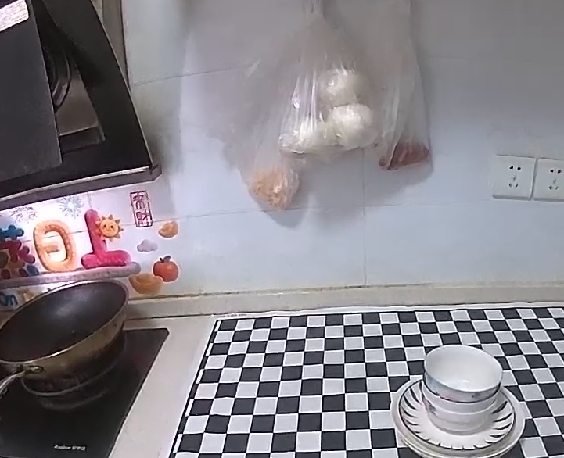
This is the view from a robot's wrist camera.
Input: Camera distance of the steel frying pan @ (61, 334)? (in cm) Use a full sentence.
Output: The steel frying pan @ (61, 334) sits 87.1cm from the camera.
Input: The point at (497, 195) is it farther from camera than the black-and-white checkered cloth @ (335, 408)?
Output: yes
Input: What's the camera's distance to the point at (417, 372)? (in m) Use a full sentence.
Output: In this image, the depth of the point at (417, 372) is roughly 0.764m.
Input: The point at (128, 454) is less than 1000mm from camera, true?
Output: yes
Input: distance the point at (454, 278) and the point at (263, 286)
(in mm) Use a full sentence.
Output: Measured point to point, the point at (454, 278) and the point at (263, 286) are 409mm apart.
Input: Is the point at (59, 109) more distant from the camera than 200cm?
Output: no
